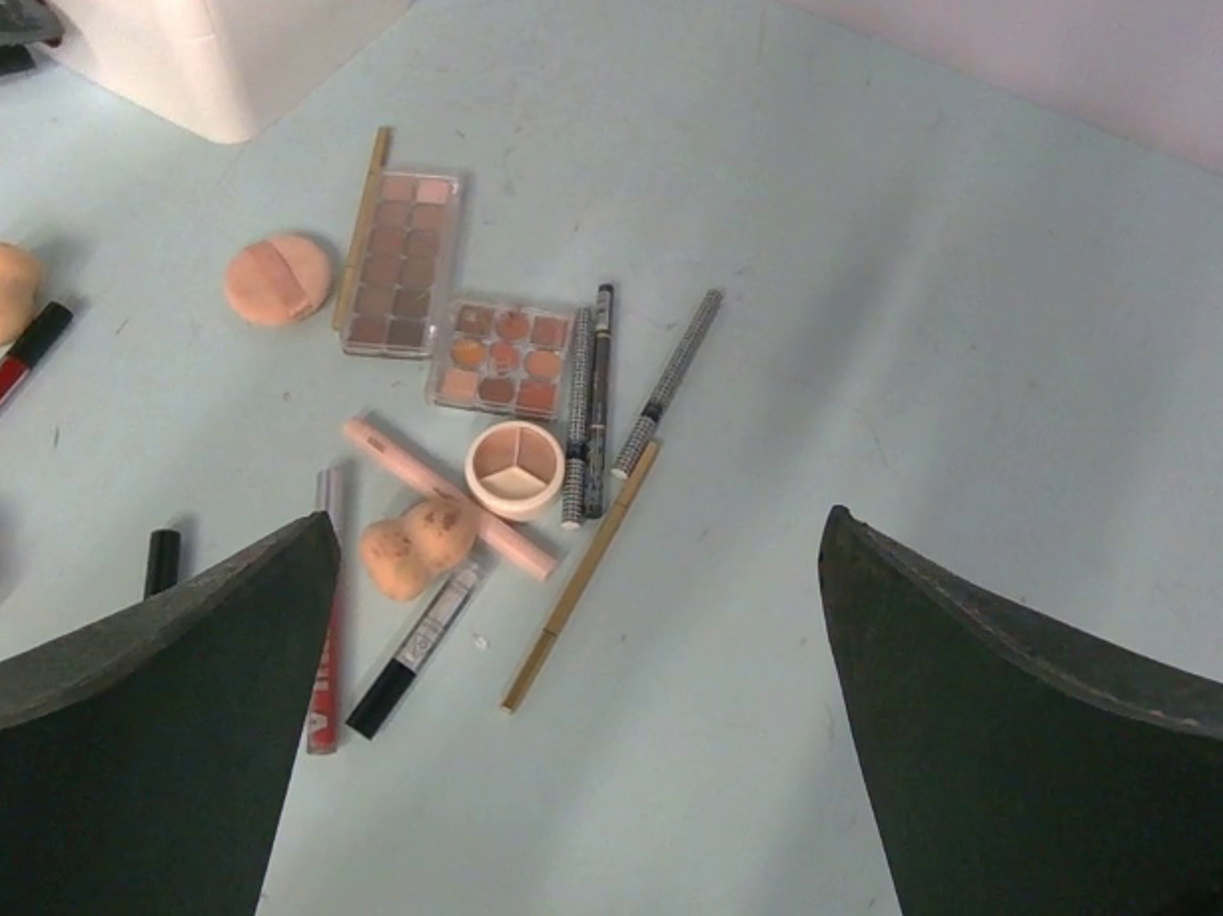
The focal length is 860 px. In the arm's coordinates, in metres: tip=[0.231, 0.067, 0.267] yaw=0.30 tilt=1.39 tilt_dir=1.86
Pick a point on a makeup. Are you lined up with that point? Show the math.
Makeup: pixel (20, 358)
Going straight down, the gripper lands at: (546, 755)
Offset right in the image: about -0.278 m
Offset up in the image: about 0.193 m
Image right, in the arm's axes = (cos(yaw), sin(yaw)) = (cos(0.30), sin(0.30)) = (0.955, 0.296)
Image up, in the arm's axes = (-sin(yaw), cos(yaw)) = (-0.296, 0.955)
Move = offset right * image right + offset up * image up = -0.278 * (0.955, 0.296) + 0.193 * (-0.296, 0.955) = (-0.323, 0.102) m
Goal = tip + move = (0.231, 0.067) + (-0.323, 0.102) = (-0.092, 0.169) m
Distance to move = sqrt((-0.323)^2 + 0.102^2) = 0.339 m
Lined up (within 0.02 m)? 0.339 >= 0.02, so no
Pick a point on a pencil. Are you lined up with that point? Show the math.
Pencil: pixel (643, 465)
Going straight down, the gripper lands at: (546, 755)
Offset right in the image: about 0.047 m
Offset up in the image: about 0.141 m
Image right, in the arm's axes = (cos(yaw), sin(yaw)) = (cos(0.30), sin(0.30)) = (0.955, 0.296)
Image up, in the arm's axes = (-sin(yaw), cos(yaw)) = (-0.296, 0.955)
Move = offset right * image right + offset up * image up = 0.047 * (0.955, 0.296) + 0.141 * (-0.296, 0.955) = (0.003, 0.149) m
Goal = tip + move = (0.231, 0.067) + (0.003, 0.149) = (0.234, 0.216) m
Distance to move = sqrt(0.003^2 + 0.149^2) = 0.149 m
Lined up (within 0.02 m)? 0.149 >= 0.02, so no
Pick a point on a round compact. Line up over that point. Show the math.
Round compact: pixel (515, 461)
Going straight down, the gripper lands at: (546, 755)
Offset right in the image: about -0.018 m
Offset up in the image: about 0.137 m
Image right, in the arm's axes = (cos(yaw), sin(yaw)) = (cos(0.30), sin(0.30)) = (0.955, 0.296)
Image up, in the arm's axes = (-sin(yaw), cos(yaw)) = (-0.296, 0.955)
Move = offset right * image right + offset up * image up = -0.018 * (0.955, 0.296) + 0.137 * (-0.296, 0.955) = (-0.058, 0.126) m
Goal = tip + move = (0.231, 0.067) + (-0.058, 0.126) = (0.173, 0.193) m
Distance to move = sqrt((-0.058)^2 + 0.126^2) = 0.139 m
Lined up already (within 0.02 m)? 0.139 >= 0.02, so no
